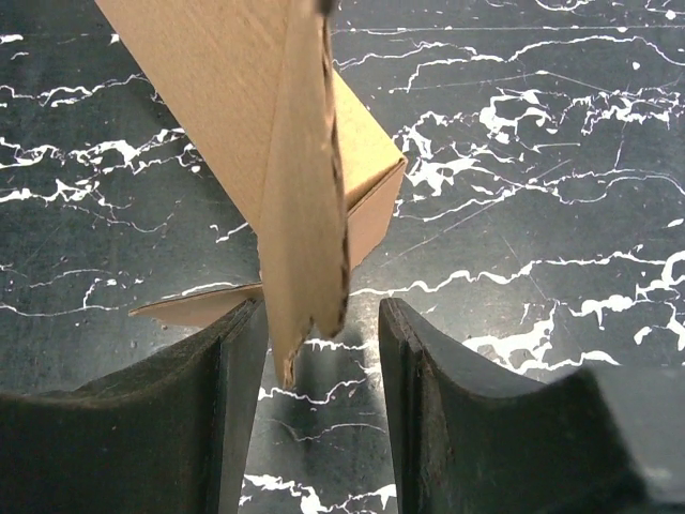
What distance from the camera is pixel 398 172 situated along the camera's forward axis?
13.9 centimetres

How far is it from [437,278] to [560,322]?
0.223 ft

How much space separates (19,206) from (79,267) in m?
0.048

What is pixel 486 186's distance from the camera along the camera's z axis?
23.4cm

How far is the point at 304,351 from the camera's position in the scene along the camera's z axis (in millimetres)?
208

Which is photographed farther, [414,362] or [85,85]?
[85,85]

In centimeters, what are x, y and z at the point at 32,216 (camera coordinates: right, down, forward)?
(-16.3, -2.3, 21.8)

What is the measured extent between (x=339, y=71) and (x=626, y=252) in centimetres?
19.1

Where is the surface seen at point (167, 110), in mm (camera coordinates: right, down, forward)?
(-99, -85, 236)

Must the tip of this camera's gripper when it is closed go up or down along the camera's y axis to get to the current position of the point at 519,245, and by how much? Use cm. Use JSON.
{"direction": "up", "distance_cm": 2.5}

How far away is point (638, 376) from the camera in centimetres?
3.5

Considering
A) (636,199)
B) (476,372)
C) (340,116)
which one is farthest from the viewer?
(636,199)

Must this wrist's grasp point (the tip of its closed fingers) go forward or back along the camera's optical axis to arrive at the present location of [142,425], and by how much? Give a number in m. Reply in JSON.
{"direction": "back", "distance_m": 0.094}

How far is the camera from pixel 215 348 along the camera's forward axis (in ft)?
0.315

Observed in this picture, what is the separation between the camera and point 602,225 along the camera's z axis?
23.2cm

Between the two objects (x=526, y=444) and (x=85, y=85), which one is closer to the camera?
(x=526, y=444)

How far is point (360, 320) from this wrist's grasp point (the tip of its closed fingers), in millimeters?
68

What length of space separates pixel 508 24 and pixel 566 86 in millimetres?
54

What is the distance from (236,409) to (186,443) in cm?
3.5

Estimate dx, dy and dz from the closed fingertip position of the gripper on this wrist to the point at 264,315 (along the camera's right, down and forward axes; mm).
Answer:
(-19, 2, -2)

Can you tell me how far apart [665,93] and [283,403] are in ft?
0.943

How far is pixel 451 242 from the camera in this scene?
0.225 m

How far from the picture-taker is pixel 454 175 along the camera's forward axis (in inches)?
9.23

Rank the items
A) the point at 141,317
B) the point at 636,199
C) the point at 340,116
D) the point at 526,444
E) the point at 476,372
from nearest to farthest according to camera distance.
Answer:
1. the point at 526,444
2. the point at 476,372
3. the point at 340,116
4. the point at 141,317
5. the point at 636,199

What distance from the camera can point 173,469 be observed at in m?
0.067

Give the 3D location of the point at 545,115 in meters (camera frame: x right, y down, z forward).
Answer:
(0.119, -0.086, 0.246)
